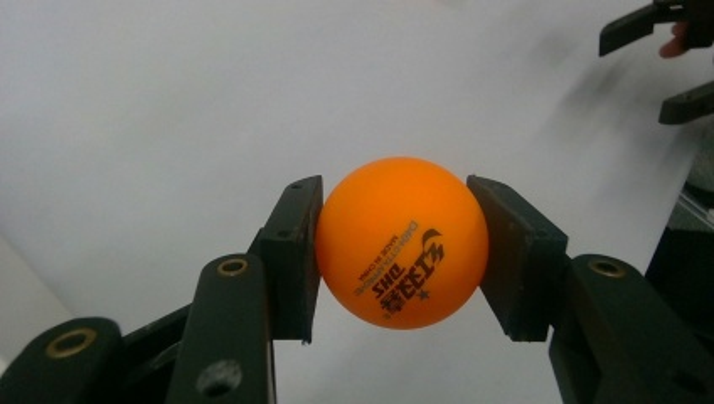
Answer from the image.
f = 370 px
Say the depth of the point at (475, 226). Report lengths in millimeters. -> It's about 87 mm away.
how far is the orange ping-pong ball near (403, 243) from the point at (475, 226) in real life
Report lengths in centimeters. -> Roughly 1.9 cm.
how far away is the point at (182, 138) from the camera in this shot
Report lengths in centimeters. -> That's 24.1 cm.
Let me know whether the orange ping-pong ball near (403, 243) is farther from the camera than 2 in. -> yes
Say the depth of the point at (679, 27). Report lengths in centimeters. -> 28.2 cm or so.
